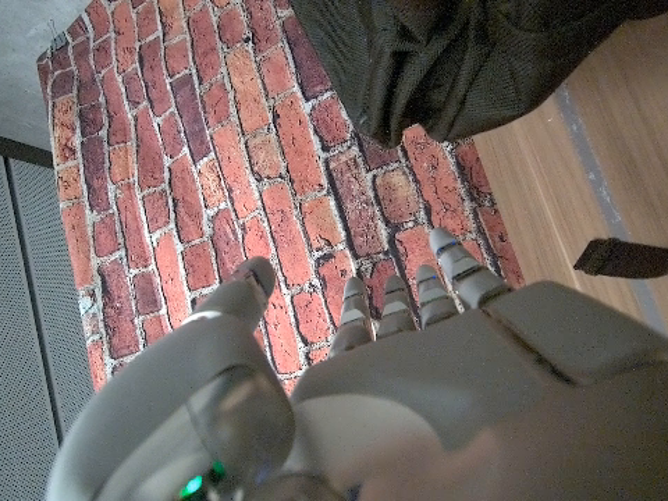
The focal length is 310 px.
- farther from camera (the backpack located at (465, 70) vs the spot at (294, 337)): the spot at (294, 337)
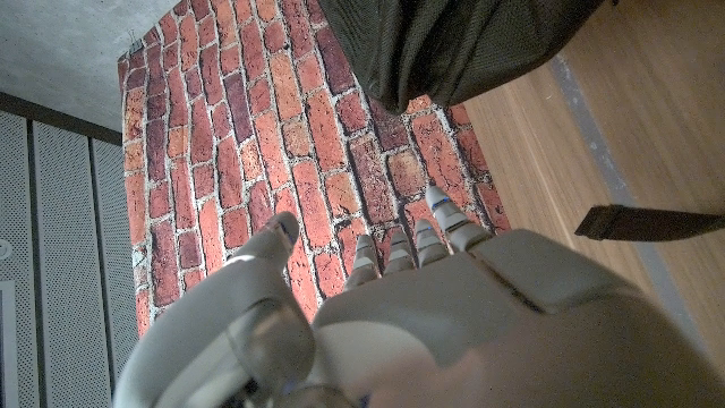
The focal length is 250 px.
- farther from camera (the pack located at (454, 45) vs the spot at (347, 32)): the spot at (347, 32)
